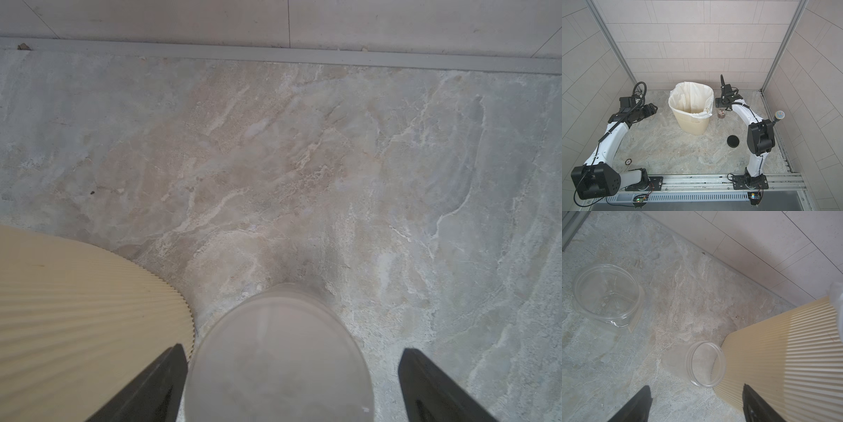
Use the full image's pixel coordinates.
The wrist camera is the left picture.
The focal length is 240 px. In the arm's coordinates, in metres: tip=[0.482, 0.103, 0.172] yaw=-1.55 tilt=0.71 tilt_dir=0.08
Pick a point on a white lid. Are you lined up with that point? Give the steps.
White lid: at (278, 365)
Going straight down, the gripper lands at: (292, 358)
Offset right in the image ≈ -0.004 m
Offset up in the image ≈ 0.001 m
Image right, in the arm's axes = (cos(yaw), sin(yaw)) = (cos(-1.55), sin(-1.55)) = (0.021, -1.000)
Image up, in the arm's axes = (-sin(yaw), cos(yaw)) = (1.000, 0.021)
Move = offset right × image right + offset up × image up = -0.004 × (0.021, -1.000) + 0.001 × (1.000, 0.021) = (0.001, 0.004) m
Goal = tip + move = (0.482, 0.103) + (0.001, 0.004) = (0.483, 0.107) m
Length of the move = √(0.001² + 0.004²) = 0.004 m
Lined up (within 0.02 m)? 0.004 < 0.02, so yes
